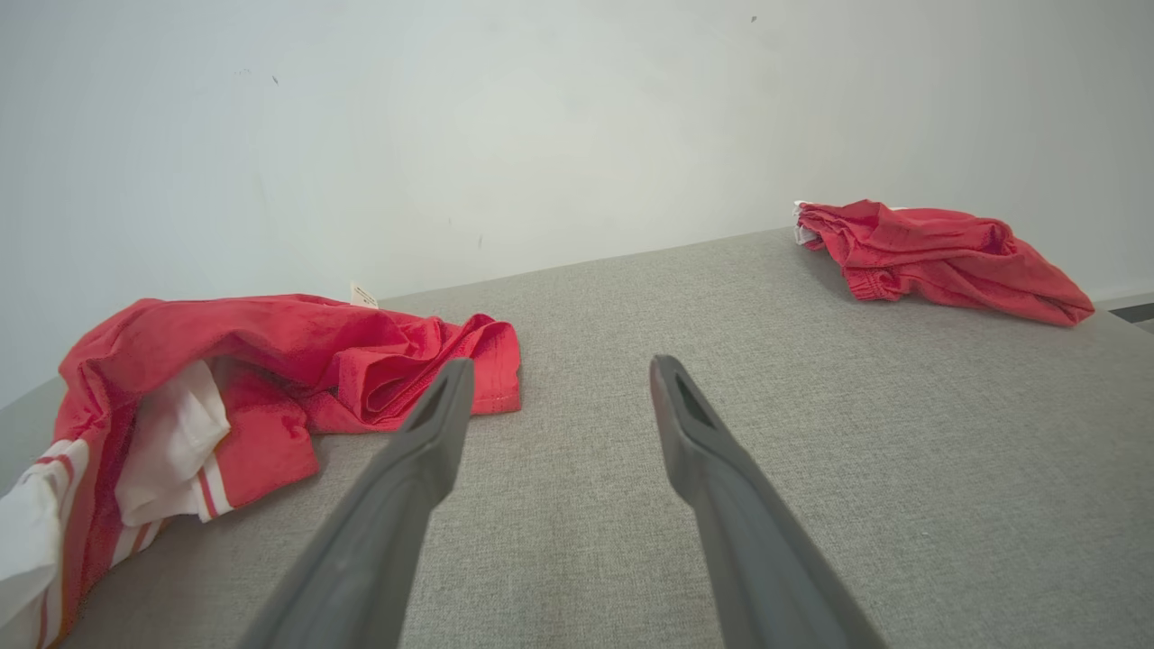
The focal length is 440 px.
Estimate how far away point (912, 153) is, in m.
0.572
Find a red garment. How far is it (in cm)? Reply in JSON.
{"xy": [947, 255], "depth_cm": 26.9}
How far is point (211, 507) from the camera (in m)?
0.221
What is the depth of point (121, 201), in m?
0.583
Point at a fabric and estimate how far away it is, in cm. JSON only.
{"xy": [939, 425], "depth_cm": 21.5}
